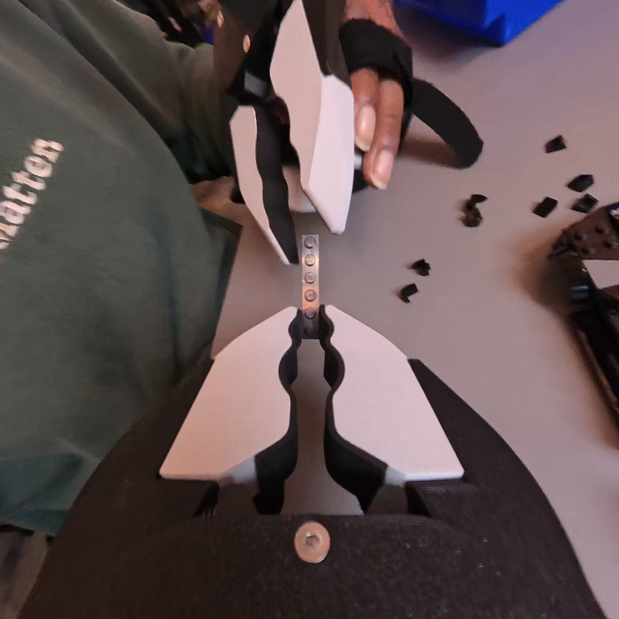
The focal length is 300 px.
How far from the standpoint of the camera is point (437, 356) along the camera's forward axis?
0.176 m

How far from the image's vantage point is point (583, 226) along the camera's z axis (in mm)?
143

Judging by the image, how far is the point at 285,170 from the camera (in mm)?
186

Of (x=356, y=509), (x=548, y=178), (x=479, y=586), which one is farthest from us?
(x=548, y=178)

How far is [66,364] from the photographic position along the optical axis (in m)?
0.182

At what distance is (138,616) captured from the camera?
0.129 feet

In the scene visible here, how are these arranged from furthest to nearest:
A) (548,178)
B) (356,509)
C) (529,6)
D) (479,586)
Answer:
(529,6) > (548,178) > (356,509) > (479,586)

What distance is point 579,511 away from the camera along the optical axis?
0.121 meters

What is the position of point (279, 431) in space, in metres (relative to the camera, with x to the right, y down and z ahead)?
(-0.007, 0.029, 0.070)

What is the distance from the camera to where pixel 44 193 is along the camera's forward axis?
0.194 meters

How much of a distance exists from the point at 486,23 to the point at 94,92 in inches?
11.48

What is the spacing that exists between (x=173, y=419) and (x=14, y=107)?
0.241m

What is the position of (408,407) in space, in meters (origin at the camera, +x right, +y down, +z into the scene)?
(0.026, 0.026, 0.077)

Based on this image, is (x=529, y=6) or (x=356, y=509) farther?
(x=529, y=6)

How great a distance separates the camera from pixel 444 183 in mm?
224

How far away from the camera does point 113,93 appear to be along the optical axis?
0.257 meters

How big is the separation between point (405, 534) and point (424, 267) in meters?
0.173

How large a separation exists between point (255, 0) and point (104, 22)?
0.220 metres

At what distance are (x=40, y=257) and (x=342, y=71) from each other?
0.636ft

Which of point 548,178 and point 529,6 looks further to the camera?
point 529,6

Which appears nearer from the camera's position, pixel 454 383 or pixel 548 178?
pixel 454 383

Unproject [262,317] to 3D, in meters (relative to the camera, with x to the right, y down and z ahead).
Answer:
(-0.040, 0.008, 0.260)

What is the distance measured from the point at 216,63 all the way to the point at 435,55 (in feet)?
0.690
